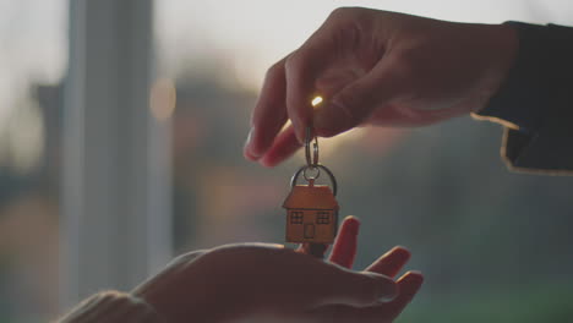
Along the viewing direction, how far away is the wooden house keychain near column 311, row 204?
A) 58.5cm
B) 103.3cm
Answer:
A) 58.5cm
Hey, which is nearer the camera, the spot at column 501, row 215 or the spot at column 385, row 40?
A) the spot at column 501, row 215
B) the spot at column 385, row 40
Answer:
B) the spot at column 385, row 40
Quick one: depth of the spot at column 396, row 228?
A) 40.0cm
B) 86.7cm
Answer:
B) 86.7cm
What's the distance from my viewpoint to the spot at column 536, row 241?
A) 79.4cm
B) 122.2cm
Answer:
A) 79.4cm
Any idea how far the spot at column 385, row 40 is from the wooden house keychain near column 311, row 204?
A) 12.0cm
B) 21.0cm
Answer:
A) 12.0cm
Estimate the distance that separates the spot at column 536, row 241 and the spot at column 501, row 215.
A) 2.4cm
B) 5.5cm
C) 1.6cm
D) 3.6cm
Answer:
D) 3.6cm
